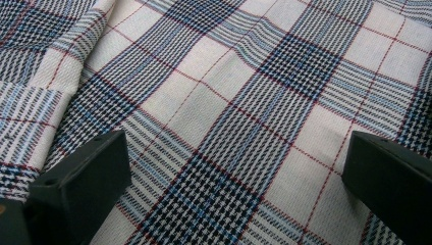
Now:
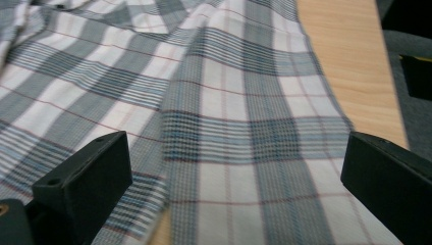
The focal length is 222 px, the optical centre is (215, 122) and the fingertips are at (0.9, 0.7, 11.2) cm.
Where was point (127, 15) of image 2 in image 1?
out of view
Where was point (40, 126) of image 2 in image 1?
[190, 124]
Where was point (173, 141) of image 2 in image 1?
out of view
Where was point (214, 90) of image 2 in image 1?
out of view
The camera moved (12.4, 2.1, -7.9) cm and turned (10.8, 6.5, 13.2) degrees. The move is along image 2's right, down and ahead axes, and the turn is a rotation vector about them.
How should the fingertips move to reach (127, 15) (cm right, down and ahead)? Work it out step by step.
Same point in image 1: out of view, so can't triangulate
Depth by eye ≈ 28.1 cm
Right of the camera = (x − centre x) × depth / focal length = (127 − 215) × 28.1 / 222 = -11.1 cm
Down from the camera = (y − centre y) × depth / focal length = (15 − 122) × 28.1 / 222 = -13.5 cm
From the fingertips = (right, down, depth) − fingertips = (-11.1, -13.5, 28.1) − (0.9, 0.7, 11.2) = (-12.0, -14.2, 16.9) cm
Between the fingers? no
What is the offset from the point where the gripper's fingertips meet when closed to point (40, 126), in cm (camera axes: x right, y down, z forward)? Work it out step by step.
Same point in image 1: (190, 124)
Lens distortion: small
With the camera's turn undone = (190, 124) rotated by (-10.8, -6.5, -13.2) degrees = (169, 175)
Parallax in x = 169 − 40 = 129 px
Pixels from centre = 169 − 215 = -46 px
Depth = (focal length × move right − pixels from centre × move ahead) / parallax = (222 × 12.4 − (-46) × (-7.9)) / 129 = (2752.8 − 363.4) / 129 = 2389.4 / 129 = 18.5 cm
Right of the camera ≈ -14.8 cm
Down from the camera ≈ 0.3 cm
From the fingertips = (right, down, depth) − fingertips = (-14.8, 0.3, 18.5) − (0.9, 0.7, 11.2) = (-15.7, -0.4, 7.3) cm
Between the fingers? no
